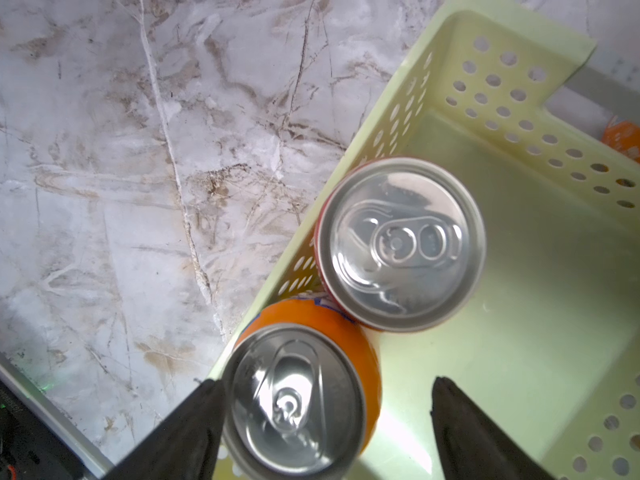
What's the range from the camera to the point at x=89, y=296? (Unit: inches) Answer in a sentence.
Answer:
In camera coordinates, the point at x=89, y=296 has a depth of 10.1 inches.
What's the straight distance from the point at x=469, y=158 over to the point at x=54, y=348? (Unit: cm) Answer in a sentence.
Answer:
The point at x=469, y=158 and the point at x=54, y=348 sit about 39.5 centimeters from each other.
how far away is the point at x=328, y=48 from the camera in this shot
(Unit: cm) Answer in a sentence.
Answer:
Along the camera's viewing axis, the point at x=328, y=48 is 21.7 centimeters out.
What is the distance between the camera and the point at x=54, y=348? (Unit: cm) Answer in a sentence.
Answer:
The point at x=54, y=348 sits 26.3 centimeters from the camera.
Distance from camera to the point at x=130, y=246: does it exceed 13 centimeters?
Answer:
Yes.
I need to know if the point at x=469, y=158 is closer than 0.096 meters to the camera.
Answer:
No.
